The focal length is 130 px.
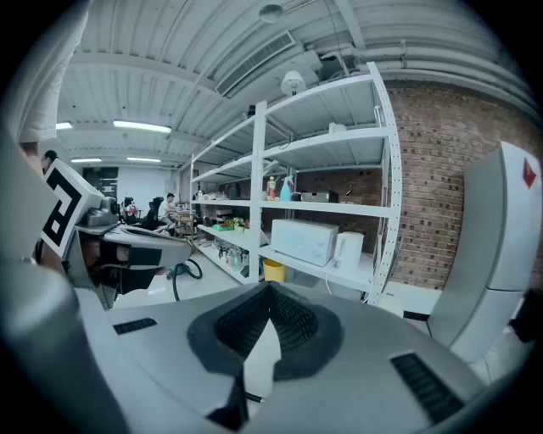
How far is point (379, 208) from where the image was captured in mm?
522

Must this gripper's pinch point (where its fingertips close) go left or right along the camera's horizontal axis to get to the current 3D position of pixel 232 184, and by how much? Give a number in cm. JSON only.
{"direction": "left", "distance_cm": 45.2}

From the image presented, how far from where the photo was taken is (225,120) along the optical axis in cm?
238.5

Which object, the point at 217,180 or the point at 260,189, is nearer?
the point at 260,189

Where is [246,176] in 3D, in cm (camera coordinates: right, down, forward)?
(-39.4, -69.8, 201.8)

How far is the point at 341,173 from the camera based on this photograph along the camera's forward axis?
1.20 metres

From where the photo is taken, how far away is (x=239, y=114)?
2173mm

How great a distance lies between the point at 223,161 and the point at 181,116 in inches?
57.24

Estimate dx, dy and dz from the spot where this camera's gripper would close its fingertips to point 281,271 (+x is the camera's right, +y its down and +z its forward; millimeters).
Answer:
(100, 405, 970)

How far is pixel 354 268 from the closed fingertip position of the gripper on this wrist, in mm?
840

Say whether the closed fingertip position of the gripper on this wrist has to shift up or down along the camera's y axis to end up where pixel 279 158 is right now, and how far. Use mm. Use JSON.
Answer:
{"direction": "up", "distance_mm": 610}

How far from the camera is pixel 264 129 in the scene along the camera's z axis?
100.7 cm

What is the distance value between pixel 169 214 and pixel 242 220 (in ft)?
9.65

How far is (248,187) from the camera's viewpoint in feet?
7.05

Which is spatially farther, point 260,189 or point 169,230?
point 169,230

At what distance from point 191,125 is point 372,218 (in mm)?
3927

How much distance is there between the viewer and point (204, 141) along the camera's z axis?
10.250ft

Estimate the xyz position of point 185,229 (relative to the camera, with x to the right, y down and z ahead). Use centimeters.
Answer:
(-172.6, 19.9, 232.4)

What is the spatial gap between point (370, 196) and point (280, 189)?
3.552 feet

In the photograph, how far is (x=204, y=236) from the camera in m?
2.32

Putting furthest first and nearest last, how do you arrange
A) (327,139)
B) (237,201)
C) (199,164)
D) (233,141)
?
1. (199,164)
2. (233,141)
3. (237,201)
4. (327,139)

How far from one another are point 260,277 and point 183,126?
370.3cm

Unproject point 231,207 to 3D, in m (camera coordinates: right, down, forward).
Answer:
(-0.763, -0.236, 2.419)

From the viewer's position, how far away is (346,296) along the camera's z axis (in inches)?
39.60

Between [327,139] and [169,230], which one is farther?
[169,230]

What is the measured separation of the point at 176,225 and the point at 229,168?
201.3cm

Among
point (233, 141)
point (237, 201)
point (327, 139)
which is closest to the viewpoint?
point (327, 139)
